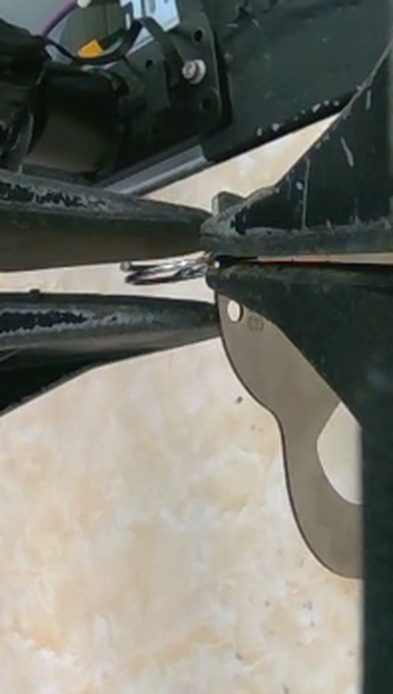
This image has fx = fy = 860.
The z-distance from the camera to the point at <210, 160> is 46.3 cm.
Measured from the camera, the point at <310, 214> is 9.9 cm away.
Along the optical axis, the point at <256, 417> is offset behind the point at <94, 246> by 28.3 cm.
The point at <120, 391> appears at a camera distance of 50.9 cm.
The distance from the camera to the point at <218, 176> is 45.9 cm.
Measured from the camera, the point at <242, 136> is 44.4 cm away.
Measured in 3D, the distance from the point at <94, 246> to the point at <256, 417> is 29.2 cm.
